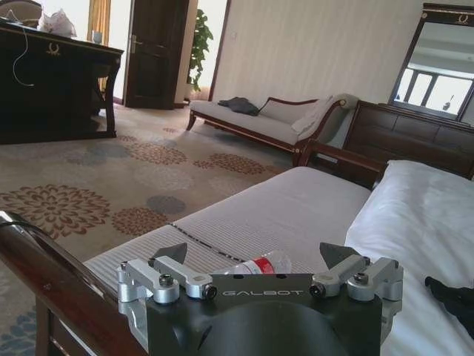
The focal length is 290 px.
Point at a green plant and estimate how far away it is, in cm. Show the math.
Pixel: (203, 33)
Edge pixels: (195, 89), (206, 16)
Size in pixels = sqrt((206 - 195)^2 + (89 - 16)^2) = 74 px
Real size: about 126.3 cm
Distance from the camera = focal length * real size / size in pixels = 290 * 126.3 / 74 = 495.0 cm
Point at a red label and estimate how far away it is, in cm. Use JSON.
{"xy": [262, 262], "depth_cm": 59.9}
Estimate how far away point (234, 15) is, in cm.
389.3
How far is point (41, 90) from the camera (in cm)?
219.0
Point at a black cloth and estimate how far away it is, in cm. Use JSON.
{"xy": [241, 105], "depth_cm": 355.8}
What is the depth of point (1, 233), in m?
0.408
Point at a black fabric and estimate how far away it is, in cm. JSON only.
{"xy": [458, 300], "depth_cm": 41.6}
